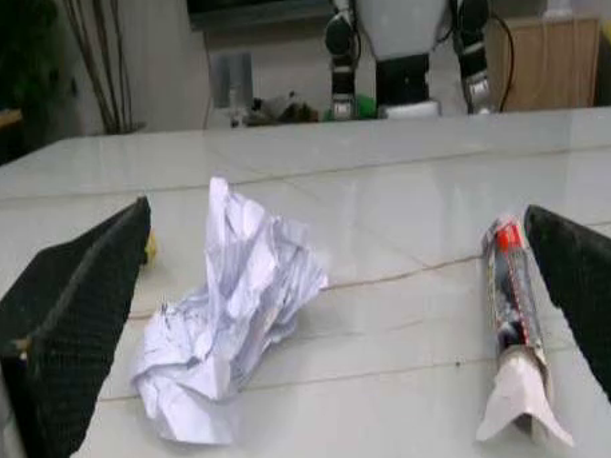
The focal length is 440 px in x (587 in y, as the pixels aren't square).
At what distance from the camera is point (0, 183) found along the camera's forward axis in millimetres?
798

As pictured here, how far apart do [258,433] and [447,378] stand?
0.130m

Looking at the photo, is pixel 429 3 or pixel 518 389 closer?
pixel 518 389

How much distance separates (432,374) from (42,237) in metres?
0.519

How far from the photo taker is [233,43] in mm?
2449

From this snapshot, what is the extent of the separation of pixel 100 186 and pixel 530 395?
683mm

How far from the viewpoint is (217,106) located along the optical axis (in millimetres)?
2011

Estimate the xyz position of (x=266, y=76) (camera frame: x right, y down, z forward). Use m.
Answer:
(-0.223, -0.662, 2.460)

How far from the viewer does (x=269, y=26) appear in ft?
7.796

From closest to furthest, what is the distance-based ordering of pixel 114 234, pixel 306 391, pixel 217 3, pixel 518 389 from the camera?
pixel 114 234
pixel 518 389
pixel 306 391
pixel 217 3

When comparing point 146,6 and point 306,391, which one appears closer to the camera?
point 306,391

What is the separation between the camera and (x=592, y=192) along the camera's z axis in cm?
51.5

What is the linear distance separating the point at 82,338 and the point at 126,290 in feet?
0.068

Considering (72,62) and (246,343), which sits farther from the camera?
(72,62)

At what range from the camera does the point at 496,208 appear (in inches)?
19.81

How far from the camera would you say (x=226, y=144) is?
0.853 m

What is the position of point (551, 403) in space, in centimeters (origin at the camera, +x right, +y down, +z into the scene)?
(14.5, 7.7, 26.2)

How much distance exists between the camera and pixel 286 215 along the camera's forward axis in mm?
544

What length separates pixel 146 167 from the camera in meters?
0.785

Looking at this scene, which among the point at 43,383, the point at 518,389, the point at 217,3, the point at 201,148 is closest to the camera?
the point at 43,383

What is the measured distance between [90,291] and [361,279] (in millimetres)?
339

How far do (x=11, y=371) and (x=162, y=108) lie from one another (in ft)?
9.121

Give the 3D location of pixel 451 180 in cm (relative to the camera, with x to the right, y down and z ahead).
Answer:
(19.6, -5.0, 58.8)
